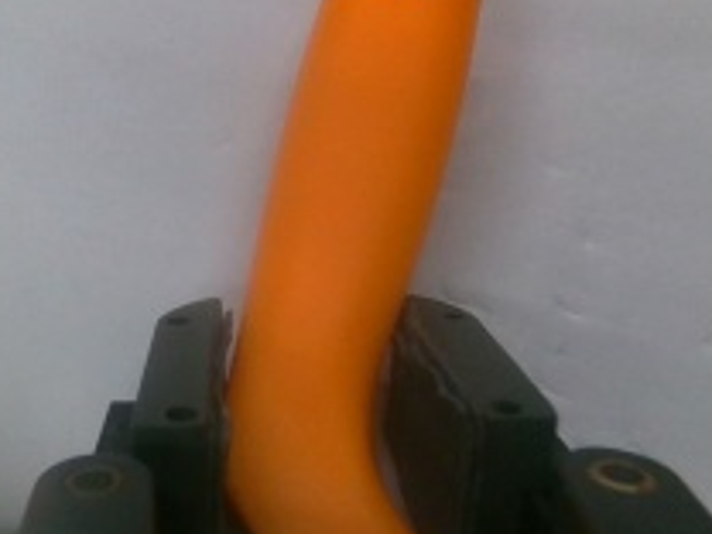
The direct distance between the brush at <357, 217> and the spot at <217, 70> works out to 6cm.
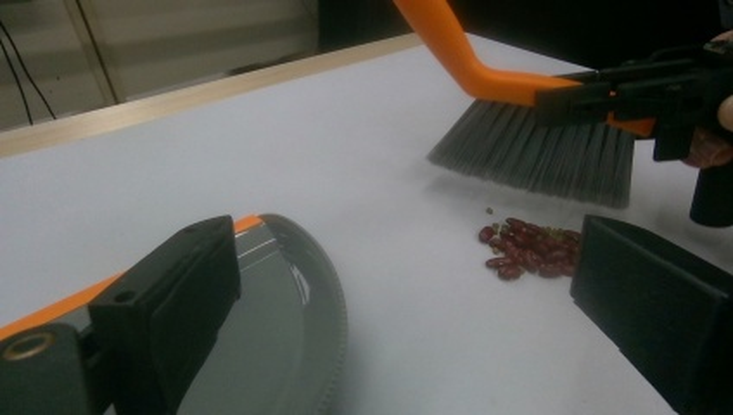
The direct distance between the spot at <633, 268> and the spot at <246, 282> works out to 19cm.
